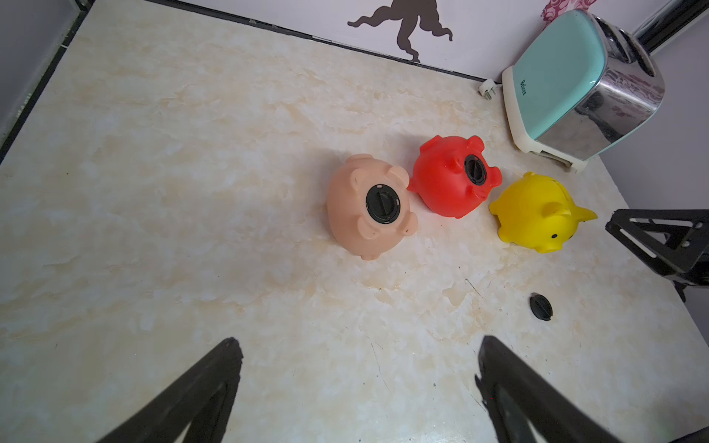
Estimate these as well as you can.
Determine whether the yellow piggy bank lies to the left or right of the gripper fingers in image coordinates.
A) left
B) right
B)
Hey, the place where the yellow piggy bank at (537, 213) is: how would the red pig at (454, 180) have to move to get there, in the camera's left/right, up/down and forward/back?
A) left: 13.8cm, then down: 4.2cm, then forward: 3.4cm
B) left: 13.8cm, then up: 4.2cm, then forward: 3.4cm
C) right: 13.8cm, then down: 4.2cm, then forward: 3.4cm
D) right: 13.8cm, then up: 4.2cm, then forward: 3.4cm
C)
